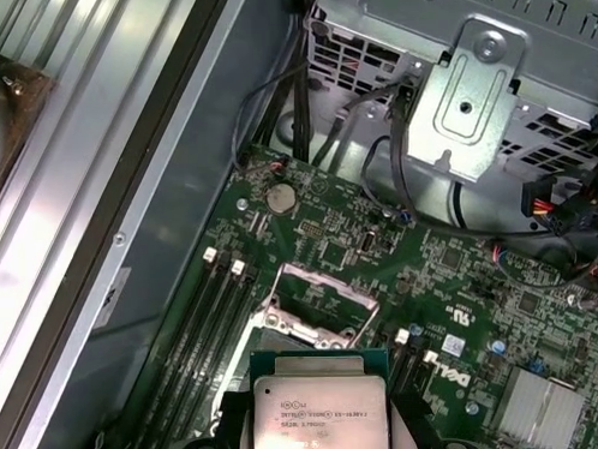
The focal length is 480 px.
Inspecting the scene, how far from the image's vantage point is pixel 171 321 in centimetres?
32.6

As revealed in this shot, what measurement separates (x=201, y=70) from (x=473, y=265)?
0.752 ft

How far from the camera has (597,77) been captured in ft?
0.83

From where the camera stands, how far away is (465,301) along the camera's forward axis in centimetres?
32.5

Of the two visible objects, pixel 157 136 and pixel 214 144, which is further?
pixel 214 144

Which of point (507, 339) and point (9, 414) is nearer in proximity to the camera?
point (9, 414)

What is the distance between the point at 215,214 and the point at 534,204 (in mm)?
207

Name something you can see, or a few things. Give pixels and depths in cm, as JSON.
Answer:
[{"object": "case wall", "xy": [178, 154], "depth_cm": 19.7}, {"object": "cpu", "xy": [315, 431], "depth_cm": 14.7}, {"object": "green motherboard", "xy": [465, 287], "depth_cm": 32.5}, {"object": "drive cage", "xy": [477, 22], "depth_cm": 25.5}]

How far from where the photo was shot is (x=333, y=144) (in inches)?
13.79

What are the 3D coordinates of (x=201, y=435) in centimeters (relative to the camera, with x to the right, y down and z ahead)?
(-6.7, 14.3, 32.4)

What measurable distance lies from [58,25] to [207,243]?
8.58 inches

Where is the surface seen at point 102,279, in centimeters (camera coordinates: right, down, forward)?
(-7.5, 2.1, 18.0)

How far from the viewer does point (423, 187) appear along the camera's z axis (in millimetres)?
345

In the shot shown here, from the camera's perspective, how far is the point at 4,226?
356 mm

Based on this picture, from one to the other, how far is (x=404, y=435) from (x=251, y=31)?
19.2 cm

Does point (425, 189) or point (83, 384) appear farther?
point (425, 189)

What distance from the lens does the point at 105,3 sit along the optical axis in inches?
14.45

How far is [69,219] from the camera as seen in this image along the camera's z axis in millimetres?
355
